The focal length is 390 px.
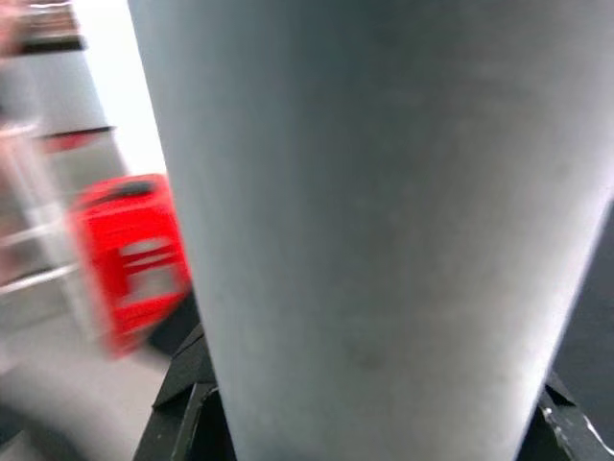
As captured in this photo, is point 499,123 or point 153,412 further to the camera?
point 153,412

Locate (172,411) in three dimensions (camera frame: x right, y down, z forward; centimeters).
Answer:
(-2.2, 3.0, 6.2)

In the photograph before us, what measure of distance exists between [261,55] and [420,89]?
0.69 inches

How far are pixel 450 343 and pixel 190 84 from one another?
0.05 metres

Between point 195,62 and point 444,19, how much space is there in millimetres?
28

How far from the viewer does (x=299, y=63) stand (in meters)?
0.04

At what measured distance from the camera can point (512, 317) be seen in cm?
5.1

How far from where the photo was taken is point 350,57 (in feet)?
0.13

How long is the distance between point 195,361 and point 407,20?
62 millimetres

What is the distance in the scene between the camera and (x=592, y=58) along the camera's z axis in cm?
4.1

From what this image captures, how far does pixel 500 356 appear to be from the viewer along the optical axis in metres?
0.05

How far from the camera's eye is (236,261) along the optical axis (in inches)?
2.08

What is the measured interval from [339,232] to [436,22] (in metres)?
0.03

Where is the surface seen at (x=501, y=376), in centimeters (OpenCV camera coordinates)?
(2.8, 2.2, 5.5)

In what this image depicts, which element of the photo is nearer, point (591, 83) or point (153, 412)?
point (591, 83)

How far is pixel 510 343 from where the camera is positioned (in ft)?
0.17

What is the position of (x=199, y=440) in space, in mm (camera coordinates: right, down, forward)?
(-16, 33, 58)

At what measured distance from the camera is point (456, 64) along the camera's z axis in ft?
0.13

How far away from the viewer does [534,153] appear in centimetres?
4.3

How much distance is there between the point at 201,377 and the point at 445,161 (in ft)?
0.17
